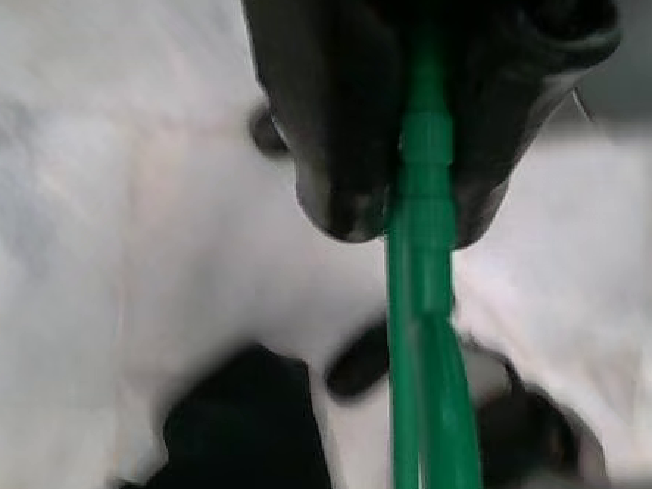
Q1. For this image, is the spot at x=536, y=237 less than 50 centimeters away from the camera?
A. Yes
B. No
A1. B

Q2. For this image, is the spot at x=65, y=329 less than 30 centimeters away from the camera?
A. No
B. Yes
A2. A

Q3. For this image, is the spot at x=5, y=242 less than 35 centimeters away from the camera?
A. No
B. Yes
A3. A

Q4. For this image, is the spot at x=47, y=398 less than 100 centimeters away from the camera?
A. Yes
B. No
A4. A

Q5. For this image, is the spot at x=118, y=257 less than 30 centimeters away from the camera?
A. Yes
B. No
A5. B

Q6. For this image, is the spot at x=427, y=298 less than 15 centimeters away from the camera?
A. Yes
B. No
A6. A

